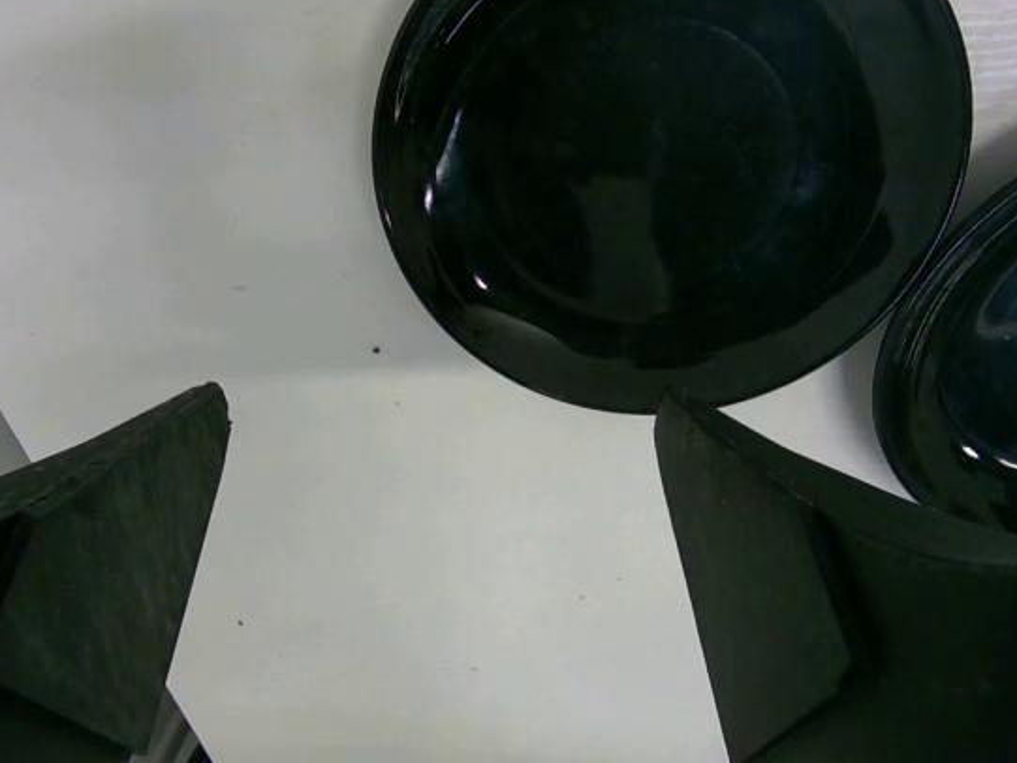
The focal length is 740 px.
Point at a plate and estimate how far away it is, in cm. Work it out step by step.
Pixel: (673, 115)
Edges: (375, 137), (969, 137)
Span in pixels = 969 - 375 = 594 px
Physical span ≈ 15.2 cm
Depth = focal length * physical span / span in pixels = 740 * 15.2 / 594 = 18.9 cm
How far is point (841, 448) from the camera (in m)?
0.244
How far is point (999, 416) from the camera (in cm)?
22.0
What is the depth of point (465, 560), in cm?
30.0
